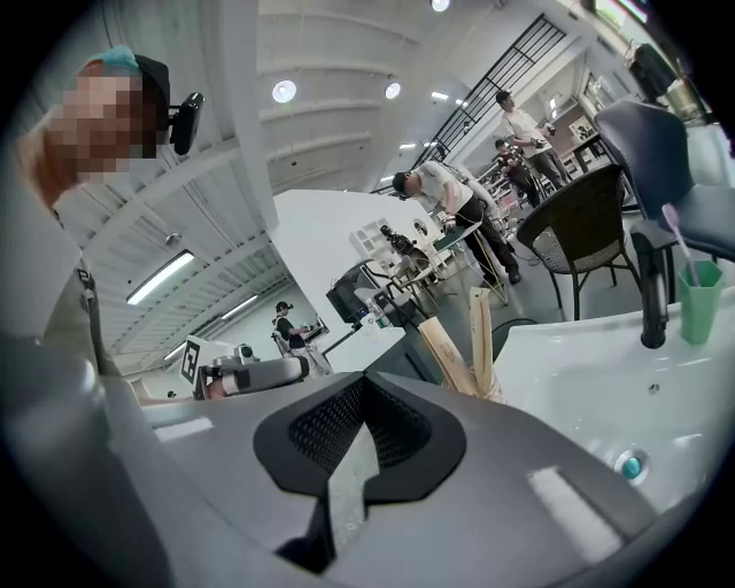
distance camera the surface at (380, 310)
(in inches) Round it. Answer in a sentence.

The range from the camera to the surface at (380, 310) is 34 inches.

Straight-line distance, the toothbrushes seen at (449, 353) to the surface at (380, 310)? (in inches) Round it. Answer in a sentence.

The Euclidean distance from the toothbrushes seen at (449, 353) to the surface at (380, 310) measures 23 inches.

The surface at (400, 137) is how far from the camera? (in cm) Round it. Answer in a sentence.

The z-distance from the camera to the surface at (400, 137) is 464 centimeters.

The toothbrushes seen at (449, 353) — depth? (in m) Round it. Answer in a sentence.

The depth of the toothbrushes seen at (449, 353) is 0.27 meters.

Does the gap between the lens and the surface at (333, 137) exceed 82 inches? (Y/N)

Y.

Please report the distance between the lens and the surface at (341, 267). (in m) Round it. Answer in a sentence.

The range from the camera to the surface at (341, 267) is 2.90 meters.

